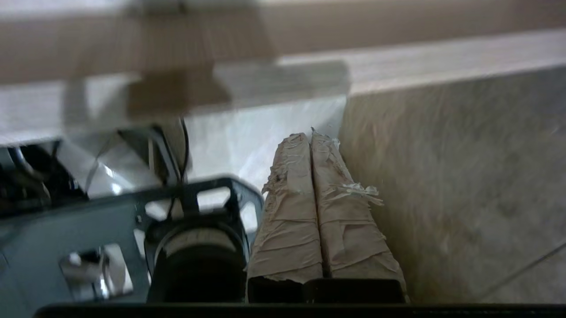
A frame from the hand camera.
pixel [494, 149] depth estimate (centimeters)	40.1
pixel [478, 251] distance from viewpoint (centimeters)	45.6
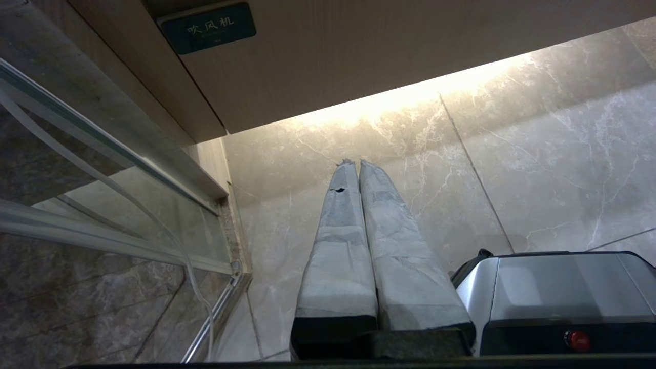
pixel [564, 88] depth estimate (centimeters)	86.3
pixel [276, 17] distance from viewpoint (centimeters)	39.5
